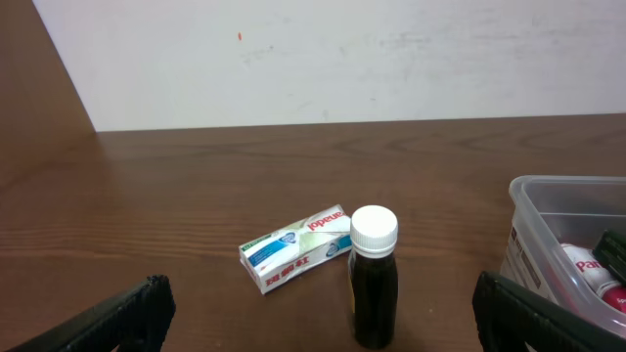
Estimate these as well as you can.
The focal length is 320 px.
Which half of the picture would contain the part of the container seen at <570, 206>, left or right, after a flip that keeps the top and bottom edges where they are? left
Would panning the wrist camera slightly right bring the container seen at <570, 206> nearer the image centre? yes
